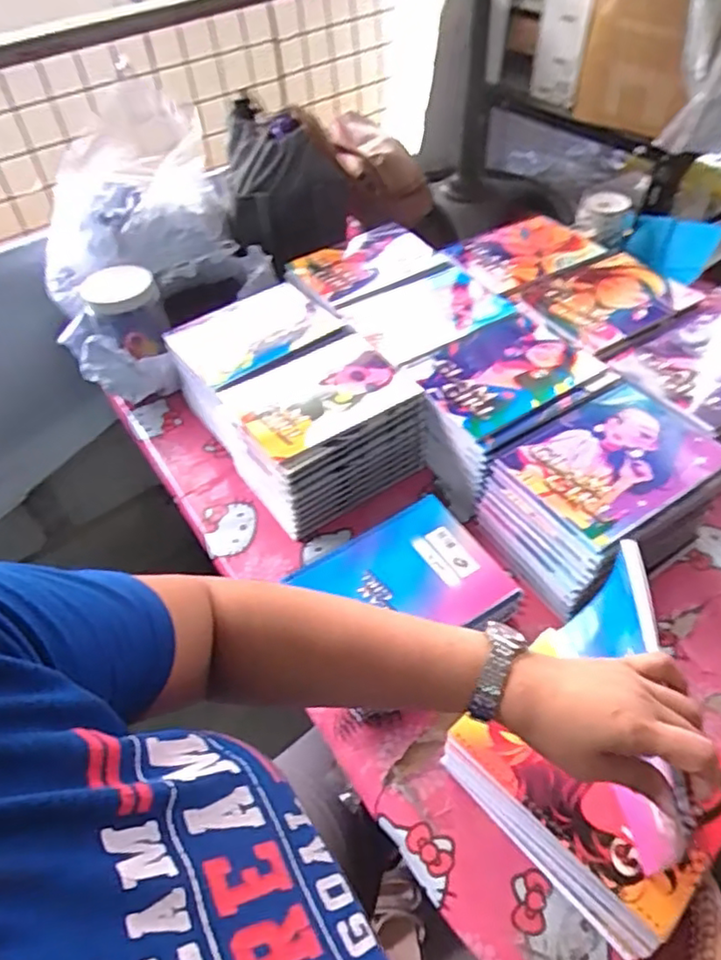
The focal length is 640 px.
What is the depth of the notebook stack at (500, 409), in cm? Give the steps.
Edges: (450, 507), (603, 363)
Physical span ≈ 26.5 cm
Span in pixels = √((603 − 450)² + (507 − 363)²) = 210 px
Depth = focal length × physical span / span in pixels = 640 × 26.5 / 210 = 80.8 cm
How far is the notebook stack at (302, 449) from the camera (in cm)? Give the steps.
Edges: (246, 483), (416, 383)
Physical span ≈ 24.8 cm
Span in pixels = √((416 − 246)² + (483 − 383)²) = 197 px
Depth = focal length × physical span / span in pixels = 640 × 24.8 / 197 = 80.6 cm
